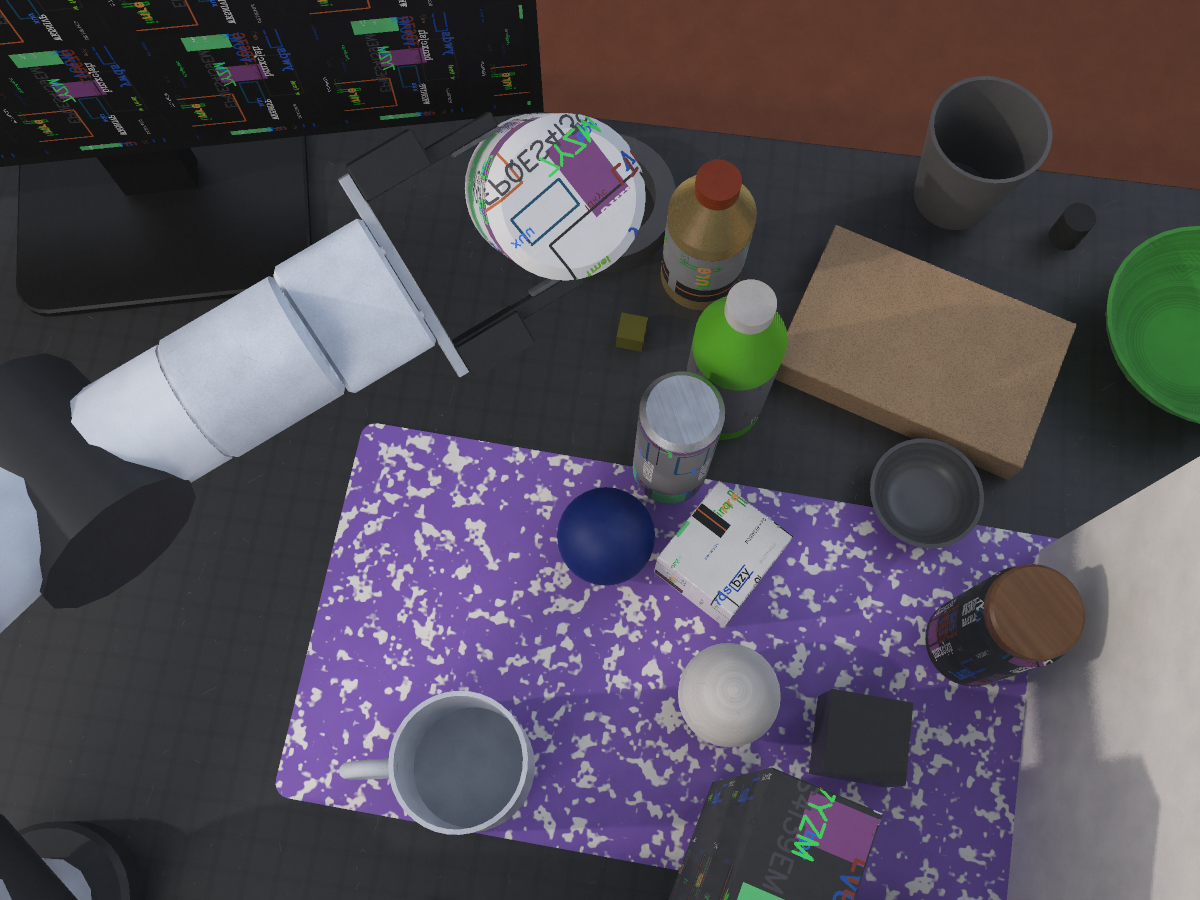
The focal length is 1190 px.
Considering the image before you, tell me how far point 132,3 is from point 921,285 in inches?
21.83

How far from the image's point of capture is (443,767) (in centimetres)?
78.9

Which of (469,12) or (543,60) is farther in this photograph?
(543,60)

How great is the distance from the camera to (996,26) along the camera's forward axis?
2.029 meters

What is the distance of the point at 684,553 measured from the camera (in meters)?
0.783

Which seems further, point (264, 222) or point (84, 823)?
point (264, 222)

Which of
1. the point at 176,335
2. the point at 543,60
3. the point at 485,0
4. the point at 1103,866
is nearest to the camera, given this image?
the point at 176,335

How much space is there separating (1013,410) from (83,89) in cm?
66.1

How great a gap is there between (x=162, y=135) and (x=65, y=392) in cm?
35.4

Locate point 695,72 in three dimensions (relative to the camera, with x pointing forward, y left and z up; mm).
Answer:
(1999, -161, 637)

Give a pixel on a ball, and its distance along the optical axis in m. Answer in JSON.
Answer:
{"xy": [729, 695], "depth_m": 0.743}

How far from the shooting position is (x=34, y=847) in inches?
29.34

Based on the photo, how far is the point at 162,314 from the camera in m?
0.889

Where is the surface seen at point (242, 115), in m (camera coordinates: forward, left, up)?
(0.810, 0.244, 0.228)

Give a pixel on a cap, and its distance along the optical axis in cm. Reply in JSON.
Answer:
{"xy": [1072, 226], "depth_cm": 88.0}

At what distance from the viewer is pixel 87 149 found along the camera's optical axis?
826mm

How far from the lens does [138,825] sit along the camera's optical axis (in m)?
0.783

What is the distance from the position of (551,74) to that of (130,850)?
1.532 meters

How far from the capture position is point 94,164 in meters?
0.915
